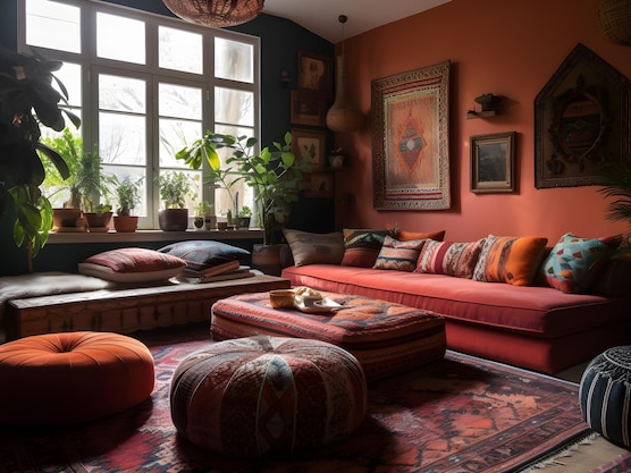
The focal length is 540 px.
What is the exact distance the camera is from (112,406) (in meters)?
2.42

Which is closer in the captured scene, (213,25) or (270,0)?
(213,25)

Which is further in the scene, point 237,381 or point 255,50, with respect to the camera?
point 255,50

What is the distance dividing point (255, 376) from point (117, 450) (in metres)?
0.61

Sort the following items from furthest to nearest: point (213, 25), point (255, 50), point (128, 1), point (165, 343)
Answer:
1. point (255, 50)
2. point (128, 1)
3. point (165, 343)
4. point (213, 25)

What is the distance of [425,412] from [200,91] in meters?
4.10

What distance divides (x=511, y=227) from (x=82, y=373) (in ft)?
11.6

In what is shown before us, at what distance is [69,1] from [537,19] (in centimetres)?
393

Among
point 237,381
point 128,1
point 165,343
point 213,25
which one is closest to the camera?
point 237,381

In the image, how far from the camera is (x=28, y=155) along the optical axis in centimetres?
373

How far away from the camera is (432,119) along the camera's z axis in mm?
5195

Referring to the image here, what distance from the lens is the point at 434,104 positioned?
5.17m

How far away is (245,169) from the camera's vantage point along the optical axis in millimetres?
5413

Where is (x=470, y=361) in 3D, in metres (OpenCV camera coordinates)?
(0.96, 0.78, 3.35)

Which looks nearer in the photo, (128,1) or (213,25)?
(213,25)

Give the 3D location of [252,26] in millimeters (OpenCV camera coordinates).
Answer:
(-658, -2200, 5717)

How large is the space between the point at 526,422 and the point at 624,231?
6.87ft

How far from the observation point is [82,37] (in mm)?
4804

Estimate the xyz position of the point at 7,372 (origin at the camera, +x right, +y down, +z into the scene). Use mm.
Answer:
(-1276, 564, 2291)

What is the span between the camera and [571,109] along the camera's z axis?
162 inches

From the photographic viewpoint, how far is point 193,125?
214 inches

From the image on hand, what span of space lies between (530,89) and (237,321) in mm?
2992

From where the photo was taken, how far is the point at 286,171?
18.6 feet
